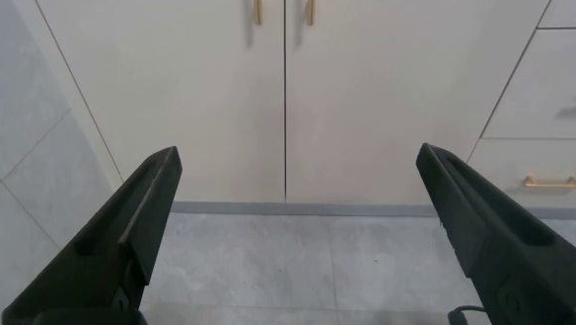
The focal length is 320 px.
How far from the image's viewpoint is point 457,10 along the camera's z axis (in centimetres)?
54.5

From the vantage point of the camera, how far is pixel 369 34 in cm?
57.5

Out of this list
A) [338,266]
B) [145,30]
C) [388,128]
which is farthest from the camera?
[338,266]

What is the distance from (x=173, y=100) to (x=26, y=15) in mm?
280

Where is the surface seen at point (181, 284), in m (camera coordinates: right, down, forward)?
(-0.285, 0.328, 0.848)

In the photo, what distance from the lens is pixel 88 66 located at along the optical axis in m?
0.616

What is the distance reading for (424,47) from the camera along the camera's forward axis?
0.590m

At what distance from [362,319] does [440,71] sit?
1.919 feet

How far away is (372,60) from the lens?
609mm

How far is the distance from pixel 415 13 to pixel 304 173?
1.372 feet

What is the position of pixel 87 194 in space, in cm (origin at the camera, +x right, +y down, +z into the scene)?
(-47.7, 7.5, 74.6)

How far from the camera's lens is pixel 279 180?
83.0 cm

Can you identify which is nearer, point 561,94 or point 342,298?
point 561,94

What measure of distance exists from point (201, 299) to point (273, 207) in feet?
1.081

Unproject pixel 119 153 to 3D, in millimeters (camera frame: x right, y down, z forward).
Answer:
(-407, -22, 767)

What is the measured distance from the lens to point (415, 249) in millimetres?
919

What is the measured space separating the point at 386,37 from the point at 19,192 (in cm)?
70.9

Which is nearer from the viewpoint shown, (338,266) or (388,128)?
(388,128)

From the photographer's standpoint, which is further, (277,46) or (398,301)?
(398,301)

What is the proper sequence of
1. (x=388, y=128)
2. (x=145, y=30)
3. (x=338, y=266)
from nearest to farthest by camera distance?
(x=145, y=30) → (x=388, y=128) → (x=338, y=266)

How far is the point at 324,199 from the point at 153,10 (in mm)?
586

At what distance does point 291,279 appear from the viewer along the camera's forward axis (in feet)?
2.833

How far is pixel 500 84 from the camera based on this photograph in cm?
63.7
